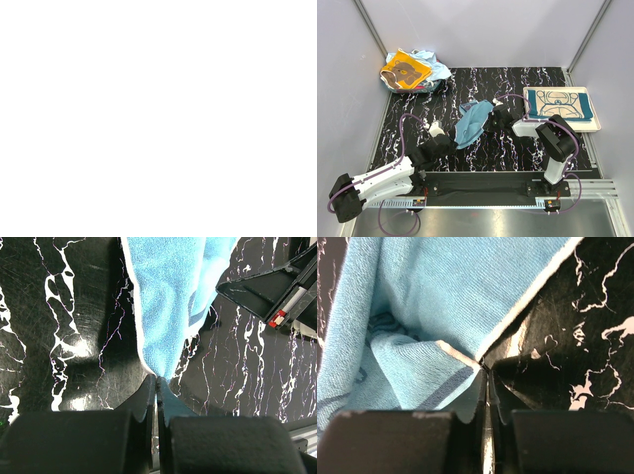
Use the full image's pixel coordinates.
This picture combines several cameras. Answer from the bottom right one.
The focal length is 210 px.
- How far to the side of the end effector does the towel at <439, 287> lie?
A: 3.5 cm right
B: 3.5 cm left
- B
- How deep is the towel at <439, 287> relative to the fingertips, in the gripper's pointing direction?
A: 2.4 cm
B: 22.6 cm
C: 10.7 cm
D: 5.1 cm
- D
